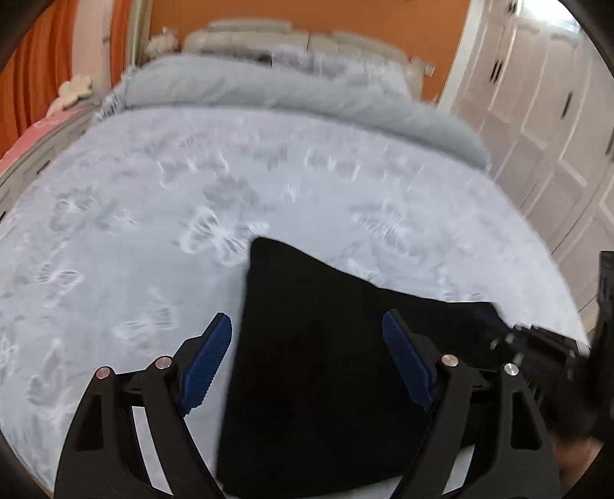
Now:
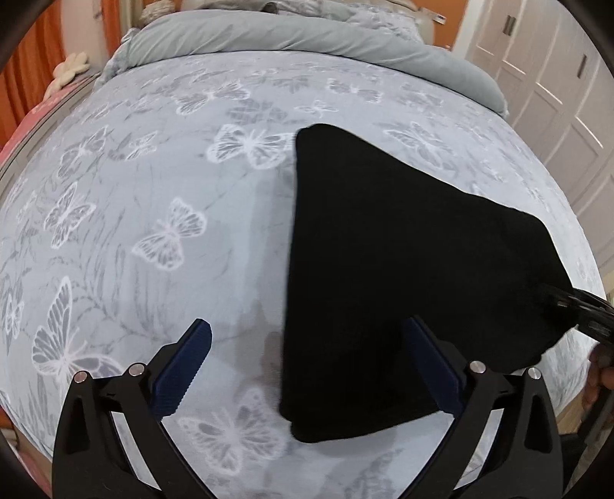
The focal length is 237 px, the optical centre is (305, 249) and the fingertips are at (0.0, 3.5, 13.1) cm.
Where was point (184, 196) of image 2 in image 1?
[158, 287]
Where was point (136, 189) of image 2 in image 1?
[118, 269]
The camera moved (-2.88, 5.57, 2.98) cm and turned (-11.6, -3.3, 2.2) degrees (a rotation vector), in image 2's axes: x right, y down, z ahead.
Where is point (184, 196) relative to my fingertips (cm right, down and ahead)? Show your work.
In image 1: (158, 287)
Lens distortion: too large to triangulate
Depth ~ 21.6 cm
Right of the camera ~ -12.5 cm
Down from the camera ~ -5.5 cm
Offset = (right, down, depth) - fingertips = (-12.5, -5.5, 21.6) - (0.0, 3.5, 13.1) = (-12.5, -9.0, 8.5) cm
Between the fingers? no
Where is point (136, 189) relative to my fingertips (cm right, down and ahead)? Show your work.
In image 1: (118, 269)
Lens distortion: too large to triangulate
Depth ~ 21.6 cm
Right of the camera ~ -19.6 cm
Down from the camera ~ -6.9 cm
Offset = (right, down, depth) - fingertips = (-19.6, -6.9, 21.6) - (0.0, 3.5, 13.1) = (-19.6, -10.4, 8.5) cm
Between the fingers? no
